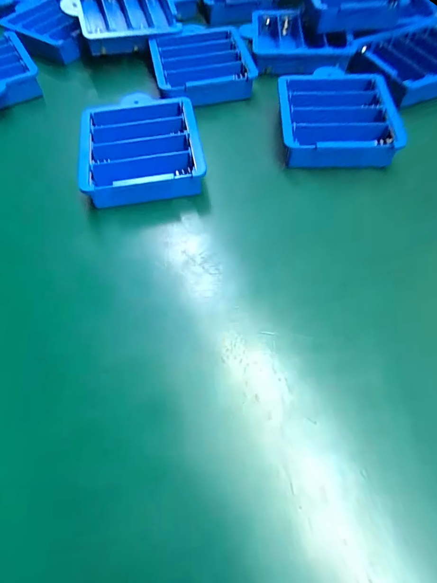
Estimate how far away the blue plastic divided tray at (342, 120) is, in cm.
19.8
